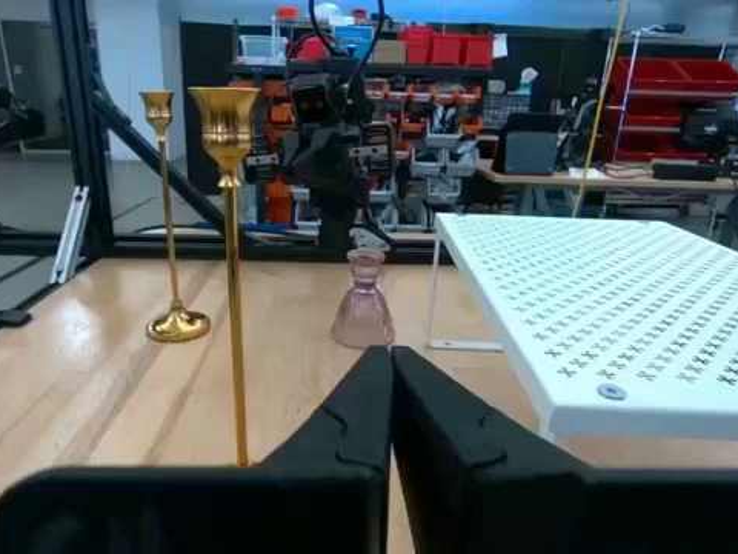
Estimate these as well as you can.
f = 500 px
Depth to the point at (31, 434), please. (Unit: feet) 1.1
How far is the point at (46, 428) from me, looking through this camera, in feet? 1.2
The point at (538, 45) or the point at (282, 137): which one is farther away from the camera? point at (538, 45)
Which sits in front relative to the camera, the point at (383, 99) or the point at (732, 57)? point at (383, 99)
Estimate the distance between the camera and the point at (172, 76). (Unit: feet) 13.1
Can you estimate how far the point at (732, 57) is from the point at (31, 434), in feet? 18.4
